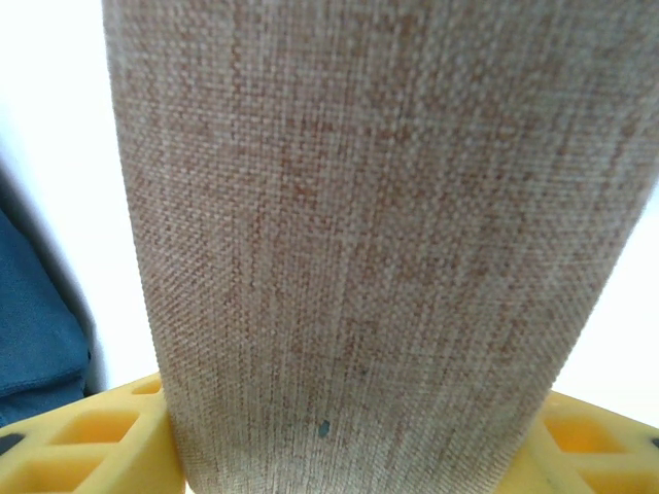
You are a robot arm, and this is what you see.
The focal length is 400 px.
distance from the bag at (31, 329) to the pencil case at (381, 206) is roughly 22.6 centimeters
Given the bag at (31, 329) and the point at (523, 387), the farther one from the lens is the bag at (31, 329).
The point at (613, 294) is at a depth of 11.8 centimeters.
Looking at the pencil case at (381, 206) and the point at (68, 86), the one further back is the point at (68, 86).
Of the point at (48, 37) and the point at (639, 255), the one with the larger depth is the point at (48, 37).
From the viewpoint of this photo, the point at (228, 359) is 6.1 centimeters away.
